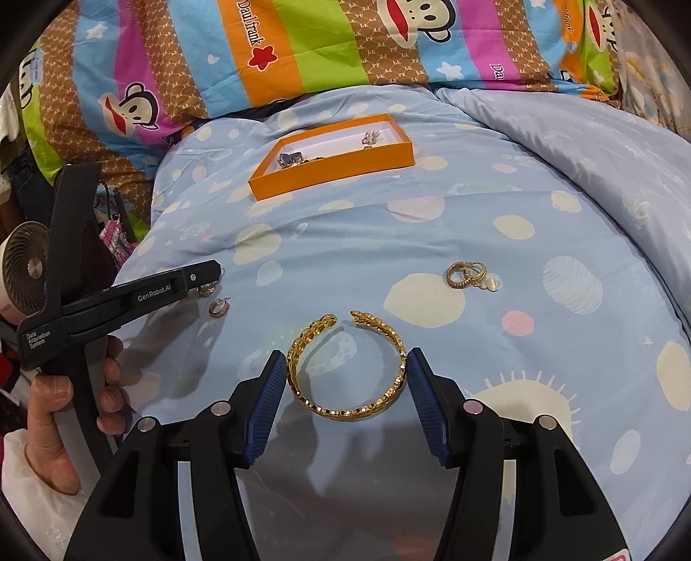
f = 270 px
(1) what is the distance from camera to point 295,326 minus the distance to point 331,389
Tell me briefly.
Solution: About 3.3 centimeters.
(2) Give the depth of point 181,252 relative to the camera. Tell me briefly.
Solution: Depth: 28.1 centimeters.
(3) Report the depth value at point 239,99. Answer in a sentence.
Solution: The depth is 48.7 centimeters.
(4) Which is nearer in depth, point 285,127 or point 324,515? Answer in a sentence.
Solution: Point 324,515 sits closer.
